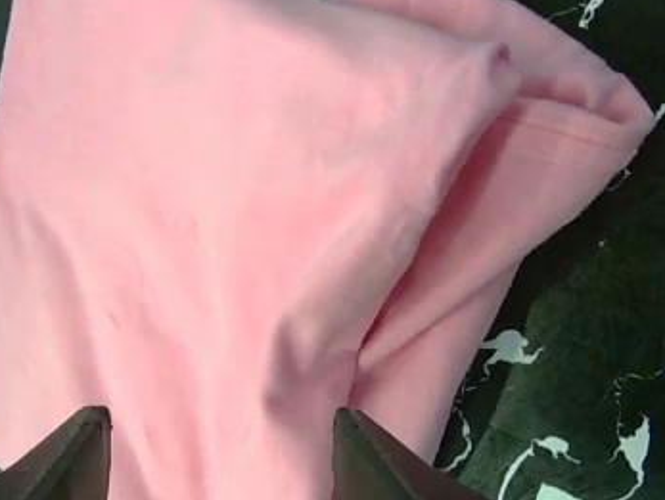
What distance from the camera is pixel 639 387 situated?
0.663 ft

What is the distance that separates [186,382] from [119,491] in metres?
0.051

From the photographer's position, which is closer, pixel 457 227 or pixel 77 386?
pixel 457 227

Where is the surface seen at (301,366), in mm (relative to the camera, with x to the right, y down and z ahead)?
(-9, 33, 210)

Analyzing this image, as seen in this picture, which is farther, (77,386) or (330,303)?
(77,386)

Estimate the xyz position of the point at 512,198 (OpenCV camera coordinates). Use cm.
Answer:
(4.5, -1.3, 20.0)

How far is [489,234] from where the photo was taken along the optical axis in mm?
202

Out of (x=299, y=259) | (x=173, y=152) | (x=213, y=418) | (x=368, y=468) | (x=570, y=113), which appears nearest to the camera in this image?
(x=368, y=468)

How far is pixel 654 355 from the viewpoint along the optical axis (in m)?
0.201

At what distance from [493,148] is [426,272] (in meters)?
0.035

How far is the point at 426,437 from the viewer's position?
0.665 feet

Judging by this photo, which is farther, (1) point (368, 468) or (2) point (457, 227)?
(2) point (457, 227)

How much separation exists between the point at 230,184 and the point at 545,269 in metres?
0.099

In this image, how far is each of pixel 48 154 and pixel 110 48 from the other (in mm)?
51

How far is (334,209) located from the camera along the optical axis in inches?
8.12

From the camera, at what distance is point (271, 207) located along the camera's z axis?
0.231m

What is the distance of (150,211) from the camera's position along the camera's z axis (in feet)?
0.869

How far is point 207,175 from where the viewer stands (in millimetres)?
250

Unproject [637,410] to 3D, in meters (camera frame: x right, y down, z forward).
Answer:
(0.078, 0.042, 0.202)

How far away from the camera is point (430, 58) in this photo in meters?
0.194

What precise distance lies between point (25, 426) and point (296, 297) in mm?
154

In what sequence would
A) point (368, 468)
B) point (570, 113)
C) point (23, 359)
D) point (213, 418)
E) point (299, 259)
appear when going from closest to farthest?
point (368, 468)
point (570, 113)
point (299, 259)
point (213, 418)
point (23, 359)

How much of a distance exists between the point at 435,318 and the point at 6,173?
0.201 m
